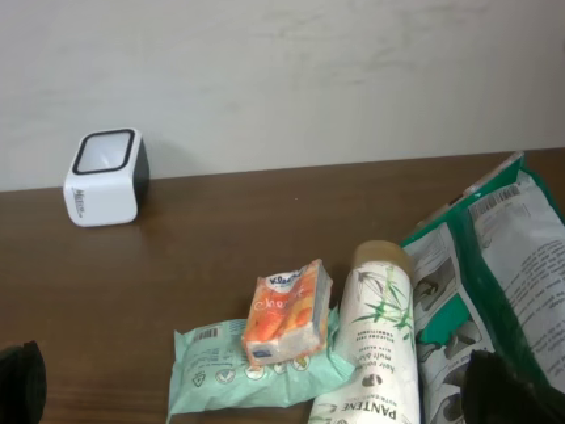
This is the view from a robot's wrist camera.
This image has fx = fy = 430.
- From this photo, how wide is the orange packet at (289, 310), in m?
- 0.055 metres
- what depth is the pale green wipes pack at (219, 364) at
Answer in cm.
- 27.6 centimetres
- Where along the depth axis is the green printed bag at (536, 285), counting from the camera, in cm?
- 21.8 centimetres
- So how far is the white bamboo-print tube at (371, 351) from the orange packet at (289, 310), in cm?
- 5.5 centimetres
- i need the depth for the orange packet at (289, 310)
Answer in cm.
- 26.8 centimetres
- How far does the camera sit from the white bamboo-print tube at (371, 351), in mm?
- 259 millimetres
